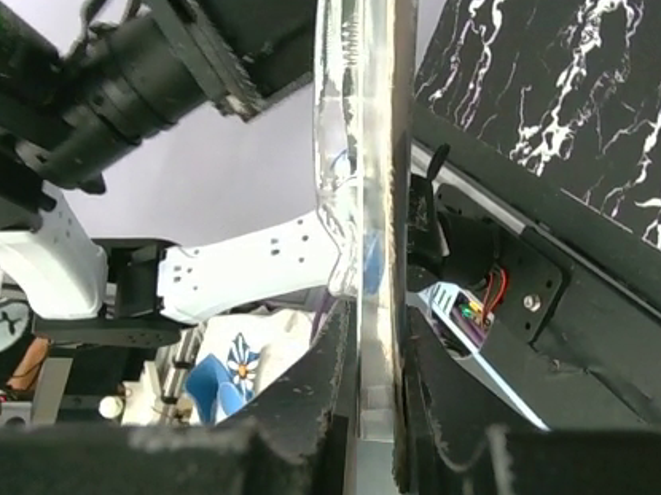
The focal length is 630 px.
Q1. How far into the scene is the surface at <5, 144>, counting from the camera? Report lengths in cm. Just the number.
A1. 34.2

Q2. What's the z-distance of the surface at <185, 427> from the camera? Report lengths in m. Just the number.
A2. 0.036

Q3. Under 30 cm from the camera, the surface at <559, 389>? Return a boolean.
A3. False

